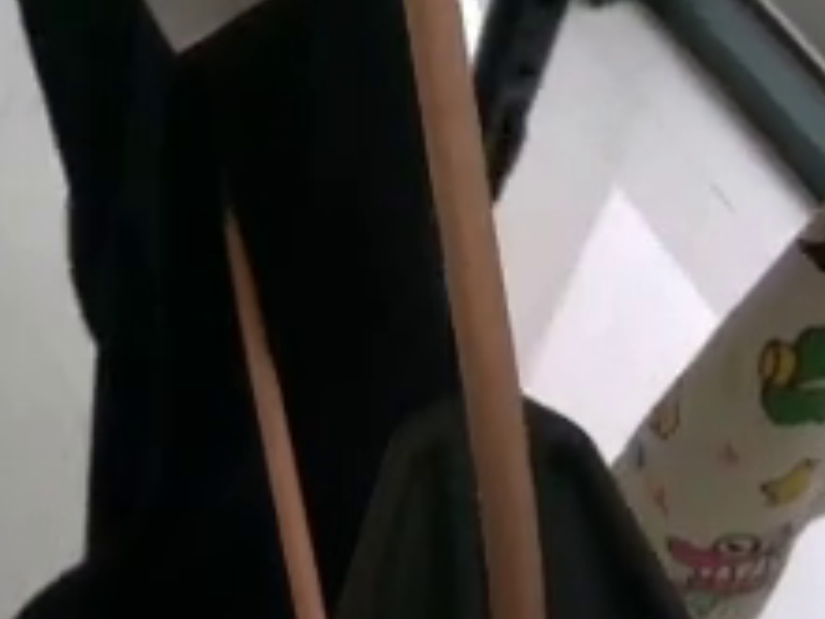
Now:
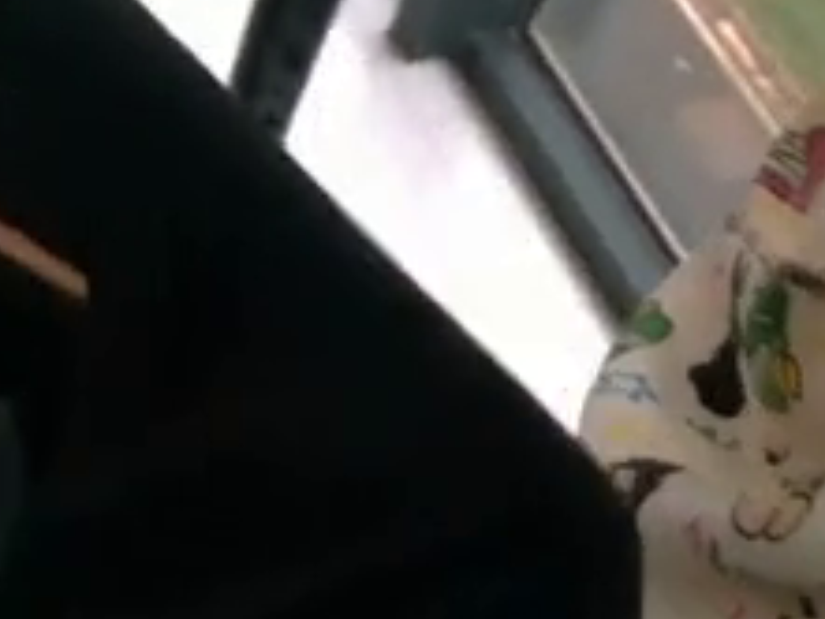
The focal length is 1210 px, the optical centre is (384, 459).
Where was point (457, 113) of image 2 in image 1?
[653, 54]
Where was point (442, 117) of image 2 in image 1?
[639, 62]
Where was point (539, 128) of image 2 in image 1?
[742, 54]
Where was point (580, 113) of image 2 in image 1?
[783, 32]
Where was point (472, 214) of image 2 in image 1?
[683, 153]
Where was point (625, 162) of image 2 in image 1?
out of view
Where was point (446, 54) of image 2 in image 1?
out of view
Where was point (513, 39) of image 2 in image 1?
out of view
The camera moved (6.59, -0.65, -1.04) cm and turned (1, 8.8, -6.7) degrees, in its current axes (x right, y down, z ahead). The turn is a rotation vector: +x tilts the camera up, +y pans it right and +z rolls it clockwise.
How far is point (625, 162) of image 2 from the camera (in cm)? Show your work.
In image 1: out of view, so can't triangulate
Estimated depth ≈ 160.3 cm
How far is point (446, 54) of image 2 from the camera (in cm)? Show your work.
In image 1: out of view, so can't triangulate
Estimated depth ≈ 164.0 cm
